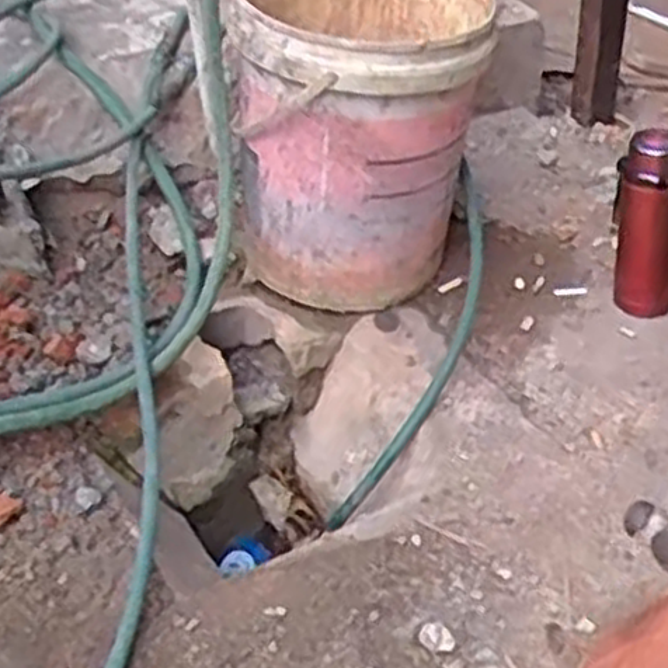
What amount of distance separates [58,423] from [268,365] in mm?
312

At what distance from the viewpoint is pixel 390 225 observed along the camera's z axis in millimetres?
1192

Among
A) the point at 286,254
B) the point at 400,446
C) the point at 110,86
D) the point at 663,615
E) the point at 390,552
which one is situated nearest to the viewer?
the point at 663,615

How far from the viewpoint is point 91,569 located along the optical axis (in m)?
0.956

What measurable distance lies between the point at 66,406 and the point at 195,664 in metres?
0.341

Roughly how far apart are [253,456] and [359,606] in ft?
1.211

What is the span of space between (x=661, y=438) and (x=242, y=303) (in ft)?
1.774

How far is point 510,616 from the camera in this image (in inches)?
36.04

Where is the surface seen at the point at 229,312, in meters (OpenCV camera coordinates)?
(-0.130, -0.027, 1.260)

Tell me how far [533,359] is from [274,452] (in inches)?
13.74

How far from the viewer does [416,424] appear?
1.117 metres

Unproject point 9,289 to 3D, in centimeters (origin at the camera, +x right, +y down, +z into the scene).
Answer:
(-39.7, -5.5, 124.7)

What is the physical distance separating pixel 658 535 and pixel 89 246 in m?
1.000

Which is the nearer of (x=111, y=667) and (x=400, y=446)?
(x=111, y=667)

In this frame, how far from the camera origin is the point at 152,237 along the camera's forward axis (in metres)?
1.388

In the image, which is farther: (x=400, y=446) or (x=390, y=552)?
(x=400, y=446)

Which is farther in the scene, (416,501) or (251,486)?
(251,486)

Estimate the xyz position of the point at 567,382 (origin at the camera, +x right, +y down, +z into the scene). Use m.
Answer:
(0.275, 0.057, 1.168)

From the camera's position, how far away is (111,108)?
55.62 inches

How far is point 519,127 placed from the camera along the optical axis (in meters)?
1.604

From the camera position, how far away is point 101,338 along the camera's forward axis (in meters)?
1.233

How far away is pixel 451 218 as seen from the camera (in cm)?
134.4

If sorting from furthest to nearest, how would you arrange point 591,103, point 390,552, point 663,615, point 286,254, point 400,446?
point 591,103
point 286,254
point 400,446
point 390,552
point 663,615
